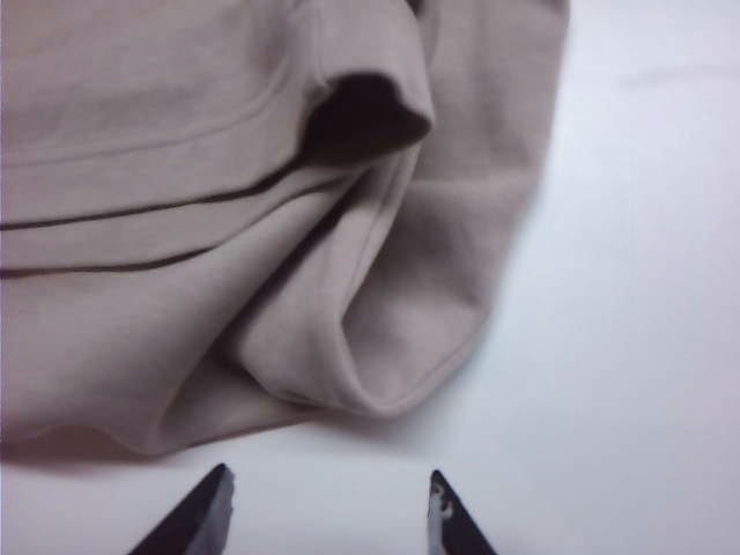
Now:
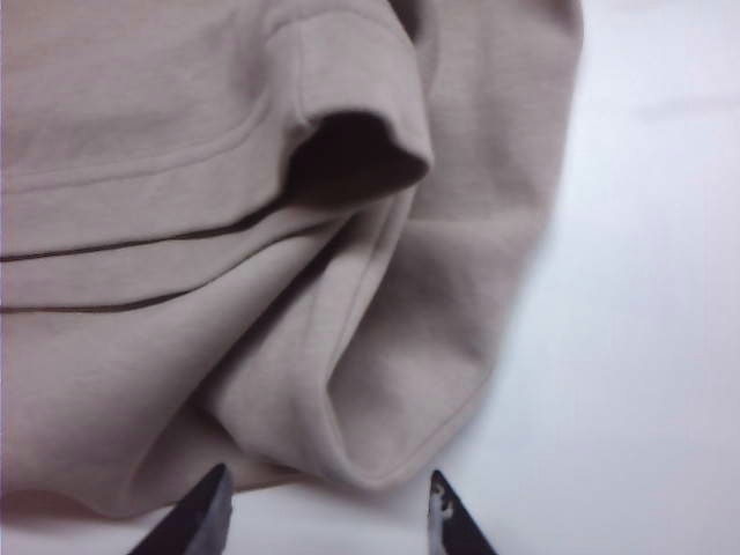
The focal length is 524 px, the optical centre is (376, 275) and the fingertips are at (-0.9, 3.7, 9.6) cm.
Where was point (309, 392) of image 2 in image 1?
[326, 326]
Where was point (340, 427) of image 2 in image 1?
[353, 357]
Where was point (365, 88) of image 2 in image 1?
[376, 53]
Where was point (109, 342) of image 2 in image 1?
[138, 296]
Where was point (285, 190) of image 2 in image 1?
[302, 150]
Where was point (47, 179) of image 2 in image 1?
[77, 151]
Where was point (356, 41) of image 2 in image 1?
[368, 12]
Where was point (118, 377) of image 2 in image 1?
[147, 327]
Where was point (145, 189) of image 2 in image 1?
[169, 157]
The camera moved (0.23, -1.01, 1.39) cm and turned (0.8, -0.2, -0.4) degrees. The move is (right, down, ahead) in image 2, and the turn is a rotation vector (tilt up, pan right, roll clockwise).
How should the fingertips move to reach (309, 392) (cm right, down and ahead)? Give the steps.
Same point in image 1: (326, 326)
Lens distortion: small
Corrected for the turn = (326, 326) rotated by (-0.8, 0.2, 0.4) degrees = (327, 333)
Disparity in y = 333 - 392 = -59 px
Pixels from centre = 333 - 275 = 58 px
Depth = (focal length × move down - pixels from centre × move ahead) / disparity = (524 × (-1.01) - 58 × 1.39) / (-59) = (-529.24 - 80.62) / (-59) = -609.86 / (-59) = 10.3 cm
Right of the camera = (x - centre x) × depth / focal length = (309 - 376) × 10.3 / 524 = -1.3 cm
Down from the camera = (y - centre y) × depth / focal length = (392 - 275) × 10.3 / 524 = 2.3 cm
From the fingertips = (right, down, depth) - fingertips = (-1.3, 2.3, 10.3) - (-0.9, 3.7, 9.6) = (-0.4, -1.4, 0.7) cm
Would closing now pinch that exact spot? maybe
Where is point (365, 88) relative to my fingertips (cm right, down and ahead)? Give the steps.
Same point in image 1: (376, 53)
Lens distortion: small
Corrected for the turn = (376, 53) rotated by (-0.8, 0.2, 0.4) degrees = (379, 62)
Disparity in y = 62 - 88 = -26 px
Pixels from centre = 62 - 275 = -213 px
Depth = (focal length × move down - pixels from centre × move ahead) / disparity = (524 × (-1.01) - (-213) × 1.39) / (-26) = (-529.24 - (-296.07)) / (-26) = -233.17 / (-26) = 9.0 cm
Right of the camera = (x - centre x) × depth / focal length = (365 - 376) × 9.0 / 524 = -0.2 cm
Down from the camera = (y - centre y) × depth / focal length = (88 - 275) × 9.0 / 524 = -3.2 cm
From the fingertips = (right, down, depth) - fingertips = (-0.2, -3.2, 9.0) - (-0.9, 3.7, 9.6) = (0.7, -6.9, -0.6) cm
Would closing now pinch that exact spot? no
